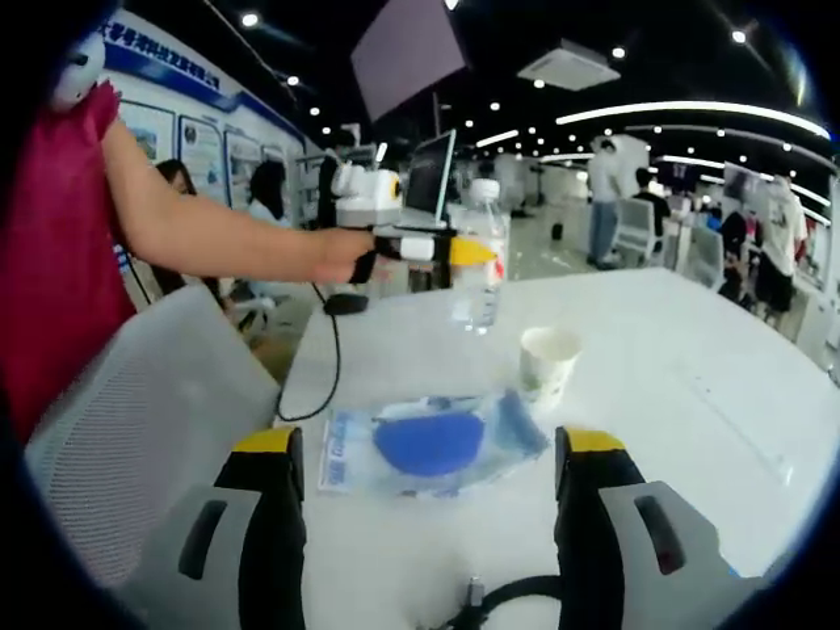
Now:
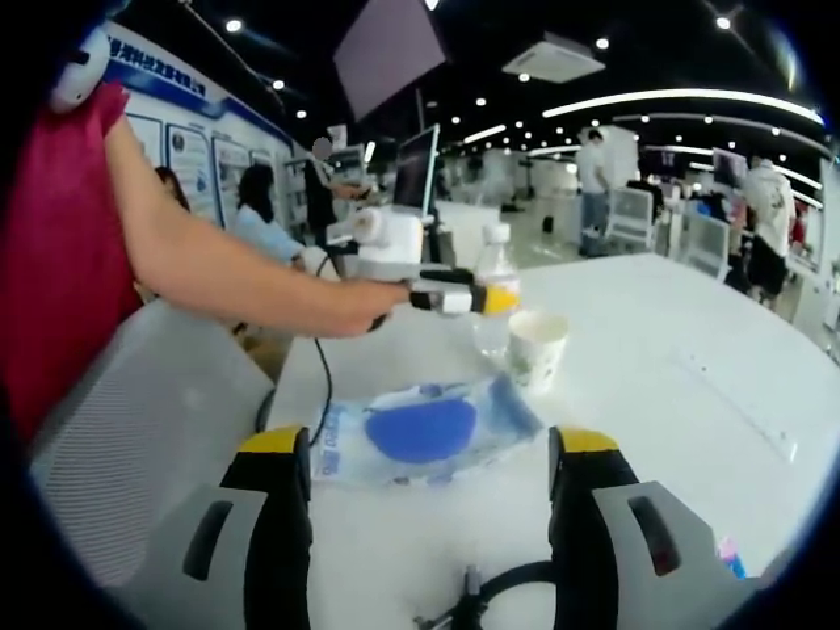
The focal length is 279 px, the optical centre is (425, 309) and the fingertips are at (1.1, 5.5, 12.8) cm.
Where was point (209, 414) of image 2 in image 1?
[212, 416]
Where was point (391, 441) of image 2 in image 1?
[399, 453]
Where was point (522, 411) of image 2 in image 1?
[529, 428]
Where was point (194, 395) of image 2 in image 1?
[197, 396]
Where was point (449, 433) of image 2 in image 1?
[456, 447]
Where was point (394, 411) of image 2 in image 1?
[402, 422]
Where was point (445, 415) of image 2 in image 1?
[453, 428]
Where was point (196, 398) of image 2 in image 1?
[198, 398]
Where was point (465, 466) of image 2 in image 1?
[472, 481]
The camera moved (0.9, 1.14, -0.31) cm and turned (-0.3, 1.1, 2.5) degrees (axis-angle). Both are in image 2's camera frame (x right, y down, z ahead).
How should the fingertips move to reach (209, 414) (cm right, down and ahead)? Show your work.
Match in image 1: (212, 416)
Lens distortion: too large to triangulate
Depth ≈ 20.5 cm
Right of the camera ≈ -22.1 cm
Down from the camera ≈ 10.7 cm
Offset = (right, down, depth) - fingertips = (-22.1, 10.7, 20.5) - (1.1, 5.5, 12.8) = (-23.2, 5.2, 7.7) cm
Between the fingers? no
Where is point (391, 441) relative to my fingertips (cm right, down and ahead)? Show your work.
Match in image 1: (399, 453)
Lens distortion: too large to triangulate
Depth ≈ 24.6 cm
Right of the camera ≈ -3.3 cm
Down from the camera ≈ 12.8 cm
Offset = (right, down, depth) - fingertips = (-3.3, 12.8, 24.6) - (1.1, 5.5, 12.8) = (-4.4, 7.3, 11.8) cm
Between the fingers? no
